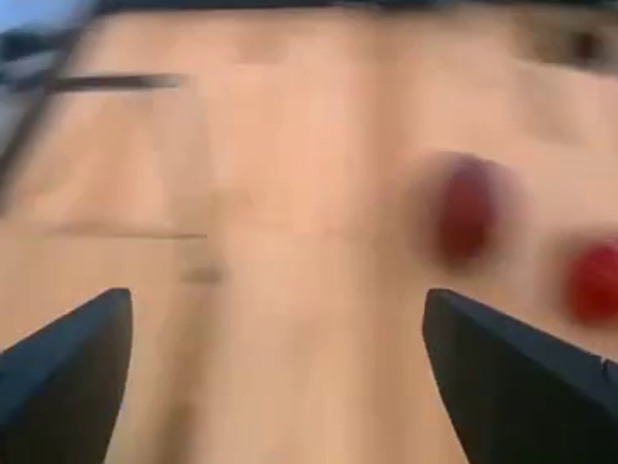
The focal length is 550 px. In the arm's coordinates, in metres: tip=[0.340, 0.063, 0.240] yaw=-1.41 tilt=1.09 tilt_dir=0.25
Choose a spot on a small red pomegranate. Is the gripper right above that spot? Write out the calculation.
Small red pomegranate: pixel (613, 272)
Where the gripper would land: below the image
Gap right in the image ≈ 0.186 m
Gap up in the image ≈ 0.140 m
Image right, in the arm's axes = (cos(yaw), sin(yaw)) = (cos(-1.41), sin(-1.41)) = (0.160, -0.987)
Image up, in the arm's axes = (-sin(yaw), cos(yaw)) = (0.987, 0.160)
Move = gap right * image right + gap up * image up = 0.186 * (0.160, -0.987) + 0.140 * (0.987, 0.160) = (0.168, -0.161) m
Target = tip + move = (0.340, 0.063) + (0.168, -0.161) = (0.508, -0.098) m
Distance to move = sqrt(0.168^2 + (-0.161)^2) = 0.233 m
Lined up (within 0.02 m)? 0.233 >= 0.02, so no
